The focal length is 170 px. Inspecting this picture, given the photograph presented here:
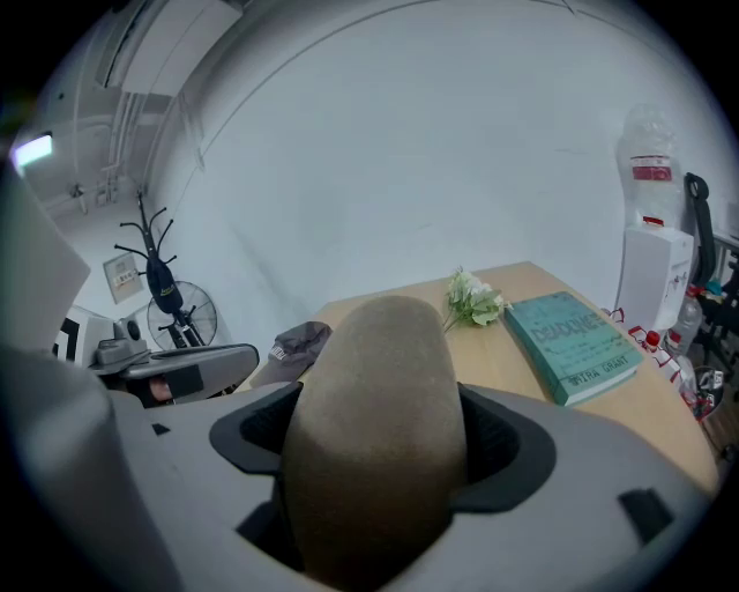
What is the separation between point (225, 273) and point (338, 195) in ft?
4.029

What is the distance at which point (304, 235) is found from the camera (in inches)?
35.13

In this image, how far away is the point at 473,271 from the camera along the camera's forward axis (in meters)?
0.728

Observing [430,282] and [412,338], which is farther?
[430,282]

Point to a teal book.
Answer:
(577, 342)

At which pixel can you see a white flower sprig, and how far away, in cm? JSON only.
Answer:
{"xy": [473, 301], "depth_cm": 36.7}

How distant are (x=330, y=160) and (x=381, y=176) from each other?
10.44 inches

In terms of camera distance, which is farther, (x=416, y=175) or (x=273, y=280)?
(x=273, y=280)

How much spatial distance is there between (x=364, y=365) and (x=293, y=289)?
3.654 ft

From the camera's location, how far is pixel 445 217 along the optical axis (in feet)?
2.218

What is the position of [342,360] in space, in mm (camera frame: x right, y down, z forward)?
(-15, 33, 88)

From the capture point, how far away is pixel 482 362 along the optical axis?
0.300 m

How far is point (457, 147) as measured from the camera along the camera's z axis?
1.771 feet

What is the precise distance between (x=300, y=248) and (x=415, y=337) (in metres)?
0.985

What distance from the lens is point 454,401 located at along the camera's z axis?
0.074 meters

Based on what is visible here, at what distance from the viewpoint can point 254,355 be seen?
145 mm

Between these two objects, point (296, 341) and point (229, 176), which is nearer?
point (296, 341)

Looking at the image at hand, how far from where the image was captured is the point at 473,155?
1.755 feet

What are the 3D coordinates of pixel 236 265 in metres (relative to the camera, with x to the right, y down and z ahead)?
(-1.059, -0.246, 1.156)
